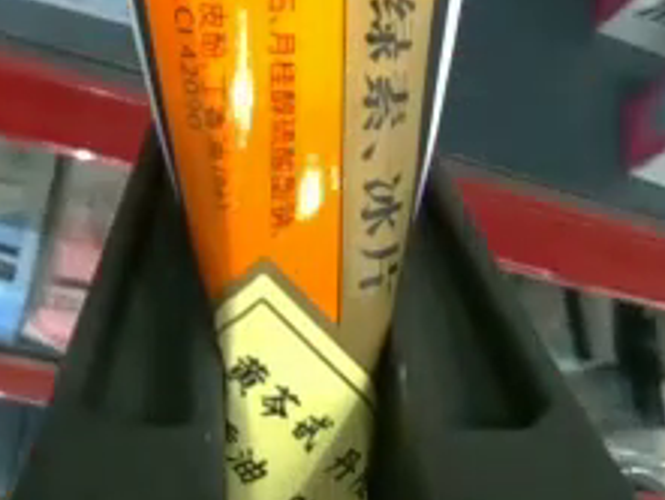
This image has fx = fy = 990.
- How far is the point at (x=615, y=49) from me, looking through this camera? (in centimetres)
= 53.5
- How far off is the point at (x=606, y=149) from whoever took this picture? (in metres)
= 0.499
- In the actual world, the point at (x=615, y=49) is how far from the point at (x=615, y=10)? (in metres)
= 0.021
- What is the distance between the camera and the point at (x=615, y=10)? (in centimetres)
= 52.5
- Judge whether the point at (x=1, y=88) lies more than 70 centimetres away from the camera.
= nope
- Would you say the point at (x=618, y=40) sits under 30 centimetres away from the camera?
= nope
